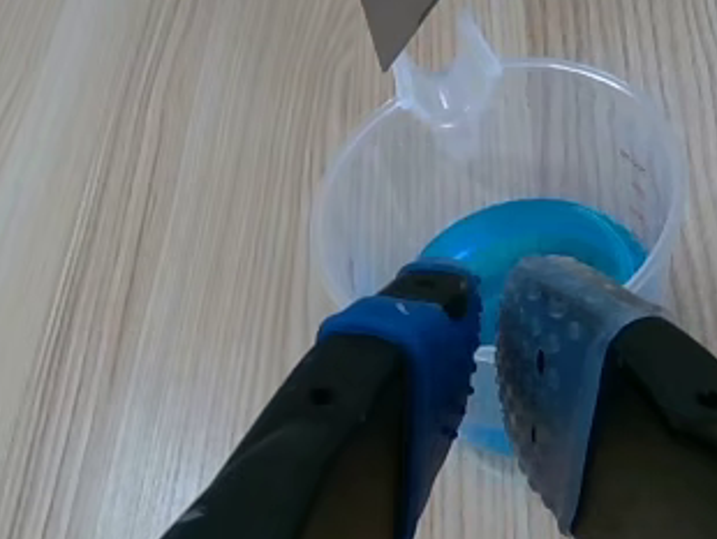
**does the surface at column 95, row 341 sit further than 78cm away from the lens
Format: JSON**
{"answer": false}

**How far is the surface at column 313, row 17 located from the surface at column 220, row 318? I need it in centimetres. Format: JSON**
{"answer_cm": 16.6}

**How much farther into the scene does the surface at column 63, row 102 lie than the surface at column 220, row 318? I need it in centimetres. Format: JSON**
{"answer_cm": 11.2}

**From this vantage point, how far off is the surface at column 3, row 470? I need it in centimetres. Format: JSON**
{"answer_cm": 32.9}

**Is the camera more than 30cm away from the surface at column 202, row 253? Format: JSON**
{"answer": true}

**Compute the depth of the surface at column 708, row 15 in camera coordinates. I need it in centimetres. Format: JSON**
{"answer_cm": 35.5}

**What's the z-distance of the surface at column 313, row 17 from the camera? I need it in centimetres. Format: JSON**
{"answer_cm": 43.1}

